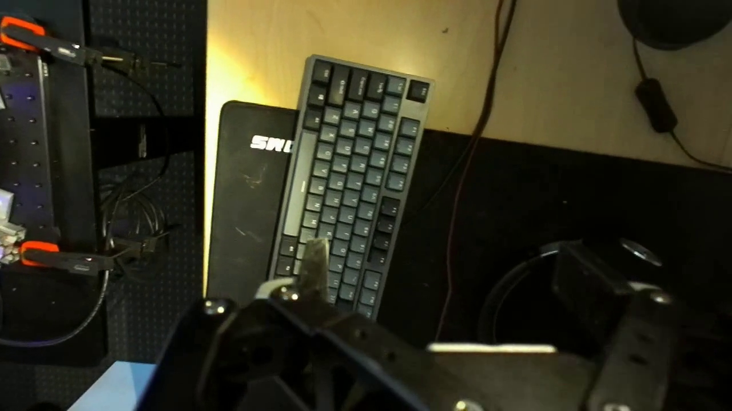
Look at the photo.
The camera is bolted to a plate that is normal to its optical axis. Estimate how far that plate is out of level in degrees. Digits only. 13
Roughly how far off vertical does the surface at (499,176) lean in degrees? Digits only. 90
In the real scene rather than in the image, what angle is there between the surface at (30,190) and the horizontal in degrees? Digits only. 2
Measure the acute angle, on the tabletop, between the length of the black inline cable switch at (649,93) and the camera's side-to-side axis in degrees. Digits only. 58
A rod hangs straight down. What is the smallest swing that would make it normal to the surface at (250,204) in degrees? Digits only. 1
